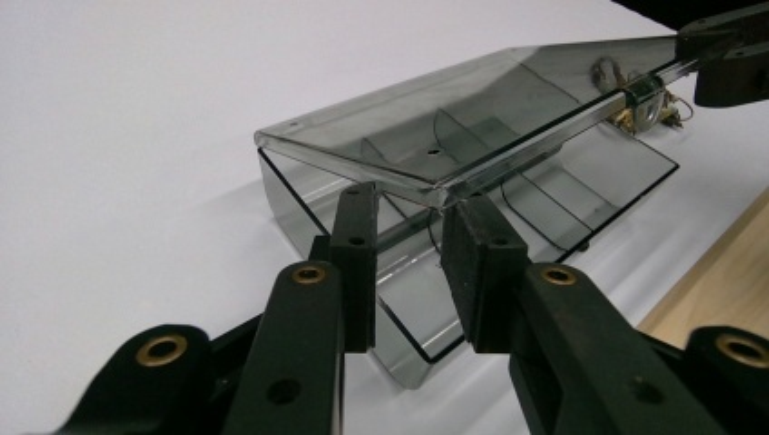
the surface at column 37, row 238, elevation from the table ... 0.0cm
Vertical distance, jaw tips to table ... 9.1cm
